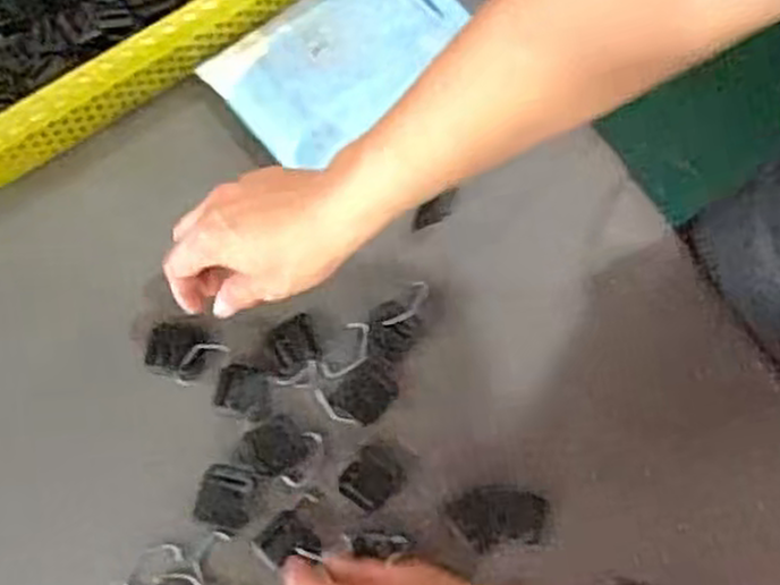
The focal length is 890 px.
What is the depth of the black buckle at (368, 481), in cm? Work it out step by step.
Opposite edges: (397, 449), (352, 505)
Physical size ≈ 4.2 cm
Size in the image = √((397 - 352)² + (505 - 449)²) = 72 px
Depth = focal length × physical size / size in the image = 890 × 4.2 / 72 = 51.9 cm
